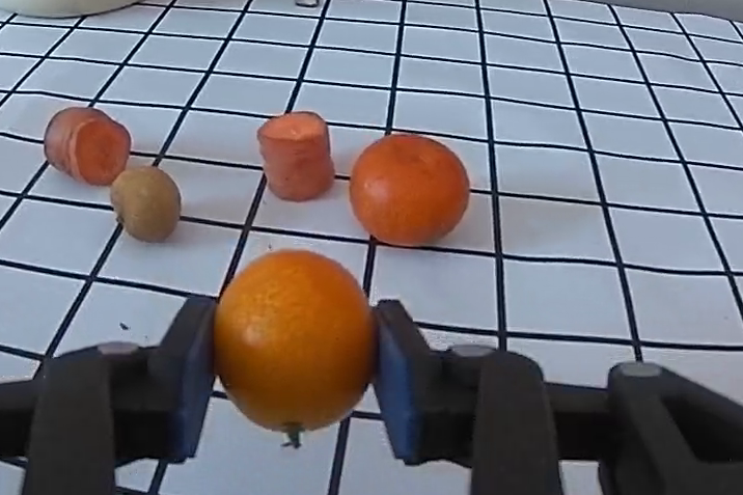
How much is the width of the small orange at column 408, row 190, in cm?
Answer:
about 4.2 cm
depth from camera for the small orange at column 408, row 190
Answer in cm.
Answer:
about 26.7 cm
